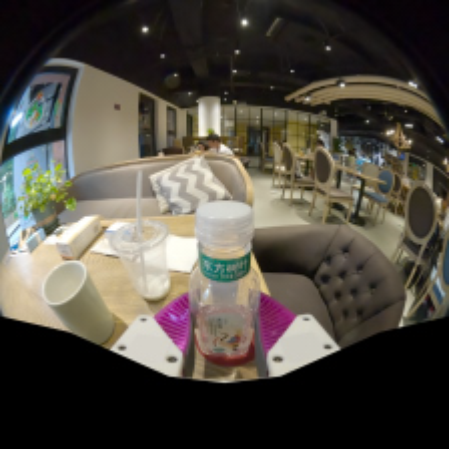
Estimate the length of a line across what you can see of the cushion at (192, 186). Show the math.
Actual size ≈ 35.2 cm
Opposite edges: (167, 200), (214, 176)
Apparent size = √((214 - 167)² + (200 - 176)²) = 53 px
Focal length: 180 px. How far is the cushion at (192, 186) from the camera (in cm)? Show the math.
Distance from the camera = focal length × actual size / apparent size = 180 × 35.2 / 53 = 119.5 cm
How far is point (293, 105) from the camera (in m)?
4.657
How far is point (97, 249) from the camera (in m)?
0.349
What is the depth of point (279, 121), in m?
5.355
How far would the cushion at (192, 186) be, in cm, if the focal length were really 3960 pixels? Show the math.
Distance from the camera = focal length × actual size / apparent size = 3960 × 35.2 / 53 = 2630.0 cm
